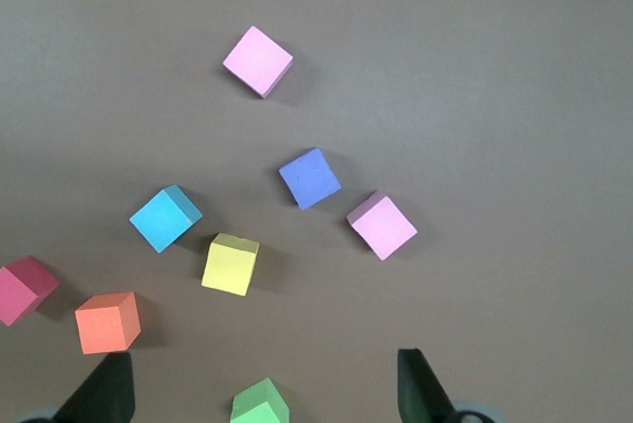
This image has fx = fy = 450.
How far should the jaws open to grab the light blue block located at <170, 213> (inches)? 2.9 inches.
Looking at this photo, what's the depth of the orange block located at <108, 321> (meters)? 0.590 meters.
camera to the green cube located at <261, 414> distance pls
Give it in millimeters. 612 millimeters.
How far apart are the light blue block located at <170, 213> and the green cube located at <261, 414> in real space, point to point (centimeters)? 30.1 centimeters.
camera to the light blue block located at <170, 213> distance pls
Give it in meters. 0.569 meters.
